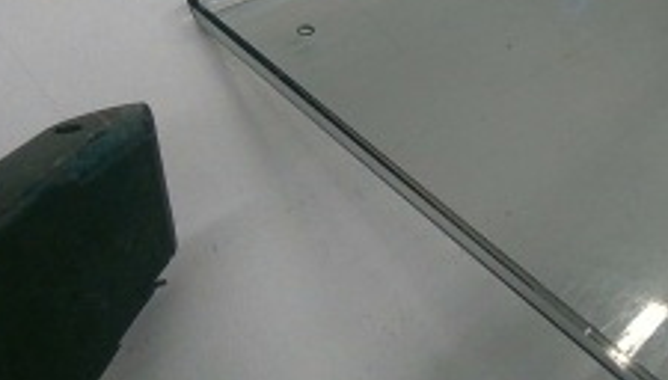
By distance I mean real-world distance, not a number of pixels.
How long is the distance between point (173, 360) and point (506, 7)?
10.4 cm

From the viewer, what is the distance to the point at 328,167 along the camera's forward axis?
0.392ft

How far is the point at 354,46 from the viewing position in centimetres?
13.4

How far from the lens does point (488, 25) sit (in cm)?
14.3

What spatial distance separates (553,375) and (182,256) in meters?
0.065

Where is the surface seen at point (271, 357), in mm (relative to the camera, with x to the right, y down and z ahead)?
(-9, 26, 103)

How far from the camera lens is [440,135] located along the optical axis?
12.7 cm

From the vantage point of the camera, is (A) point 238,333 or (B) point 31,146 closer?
(B) point 31,146

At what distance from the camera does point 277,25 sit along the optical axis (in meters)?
0.133

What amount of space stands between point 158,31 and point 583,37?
94 millimetres

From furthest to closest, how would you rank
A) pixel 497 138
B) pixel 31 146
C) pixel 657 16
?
pixel 657 16 → pixel 497 138 → pixel 31 146

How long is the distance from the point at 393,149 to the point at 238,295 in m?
0.039

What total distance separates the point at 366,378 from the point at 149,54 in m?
0.070

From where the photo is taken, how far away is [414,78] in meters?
0.132

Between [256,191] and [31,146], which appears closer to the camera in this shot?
[31,146]

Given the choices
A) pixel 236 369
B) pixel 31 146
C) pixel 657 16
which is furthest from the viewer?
pixel 657 16

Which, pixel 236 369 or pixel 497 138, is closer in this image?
pixel 236 369

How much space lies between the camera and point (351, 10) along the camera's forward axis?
138mm

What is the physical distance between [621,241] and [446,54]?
0.177 feet

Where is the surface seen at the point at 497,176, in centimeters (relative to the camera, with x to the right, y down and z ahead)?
(3.3, -0.3, 12.5)

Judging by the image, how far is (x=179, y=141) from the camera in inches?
4.62

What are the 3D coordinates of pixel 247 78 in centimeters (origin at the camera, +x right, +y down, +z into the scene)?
(-1.6, -2.1, 12.6)

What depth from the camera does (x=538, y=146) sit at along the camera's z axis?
13.0 centimetres
